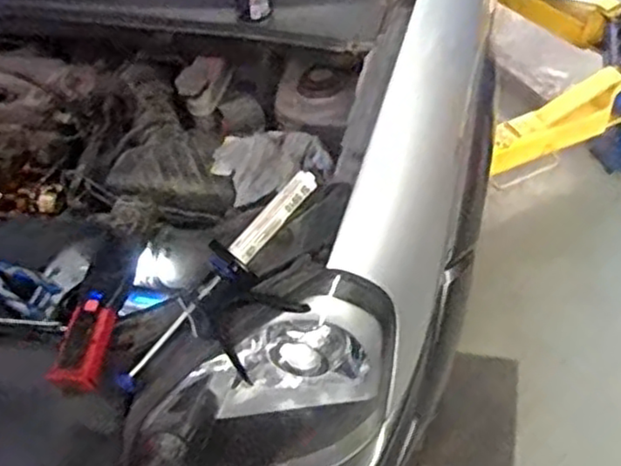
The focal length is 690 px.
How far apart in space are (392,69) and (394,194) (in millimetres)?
194

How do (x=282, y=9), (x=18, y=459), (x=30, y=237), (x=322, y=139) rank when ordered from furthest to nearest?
1. (x=282, y=9)
2. (x=322, y=139)
3. (x=30, y=237)
4. (x=18, y=459)

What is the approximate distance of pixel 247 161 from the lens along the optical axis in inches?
45.68

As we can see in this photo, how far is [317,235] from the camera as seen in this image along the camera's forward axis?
3.101ft

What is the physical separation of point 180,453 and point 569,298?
158.6 centimetres

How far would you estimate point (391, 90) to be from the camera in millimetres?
1097

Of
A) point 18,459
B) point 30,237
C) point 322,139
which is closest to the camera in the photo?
point 18,459

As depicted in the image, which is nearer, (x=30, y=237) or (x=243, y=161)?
(x=30, y=237)

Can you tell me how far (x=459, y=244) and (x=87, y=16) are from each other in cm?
79.7

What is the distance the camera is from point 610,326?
2152 millimetres

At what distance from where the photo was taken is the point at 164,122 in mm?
1258

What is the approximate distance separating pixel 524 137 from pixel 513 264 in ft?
1.34

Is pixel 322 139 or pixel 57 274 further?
pixel 322 139

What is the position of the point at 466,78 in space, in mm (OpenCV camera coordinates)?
(297, -293, 1316)

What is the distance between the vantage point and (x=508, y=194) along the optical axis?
2.45 m

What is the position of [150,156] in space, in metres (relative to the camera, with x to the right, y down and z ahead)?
(-0.279, -0.133, 1.240)

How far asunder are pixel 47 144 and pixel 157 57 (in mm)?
292

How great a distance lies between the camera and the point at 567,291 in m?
2.15

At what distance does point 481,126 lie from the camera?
1.32 m

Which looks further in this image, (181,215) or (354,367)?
(181,215)

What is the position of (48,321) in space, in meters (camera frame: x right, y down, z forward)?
(-0.358, 0.122, 0.967)

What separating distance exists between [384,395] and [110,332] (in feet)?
1.22

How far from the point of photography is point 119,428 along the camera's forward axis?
90.5 centimetres
